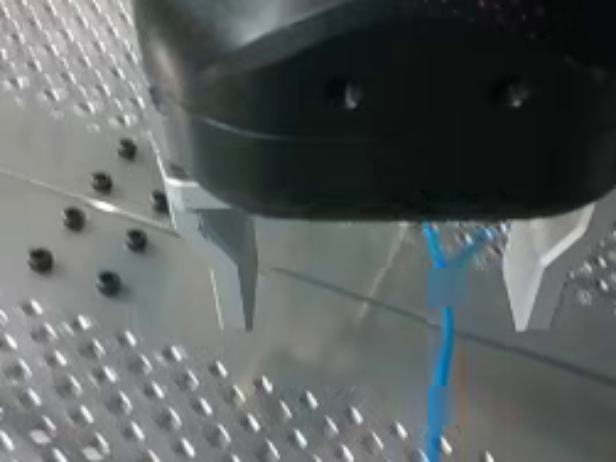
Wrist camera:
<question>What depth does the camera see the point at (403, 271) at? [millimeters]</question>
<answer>382</answer>
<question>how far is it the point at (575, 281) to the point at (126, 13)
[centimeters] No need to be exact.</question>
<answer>33</answer>
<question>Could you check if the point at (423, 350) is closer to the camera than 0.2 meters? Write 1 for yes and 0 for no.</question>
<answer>0</answer>
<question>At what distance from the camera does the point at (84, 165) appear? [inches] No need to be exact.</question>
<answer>15</answer>
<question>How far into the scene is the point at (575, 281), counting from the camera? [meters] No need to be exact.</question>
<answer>0.41</answer>
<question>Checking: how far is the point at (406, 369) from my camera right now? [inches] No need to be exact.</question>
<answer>13</answer>
